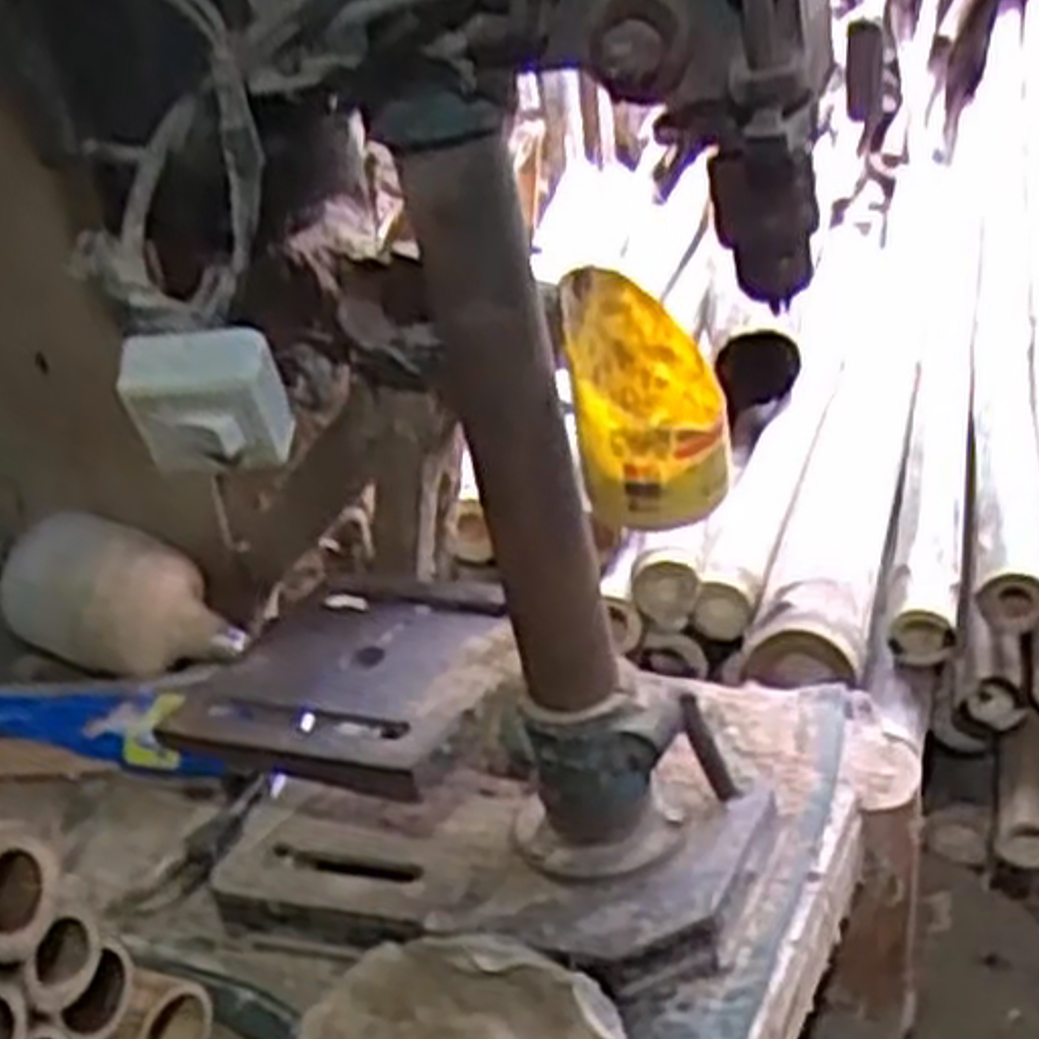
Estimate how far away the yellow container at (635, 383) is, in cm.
92.7
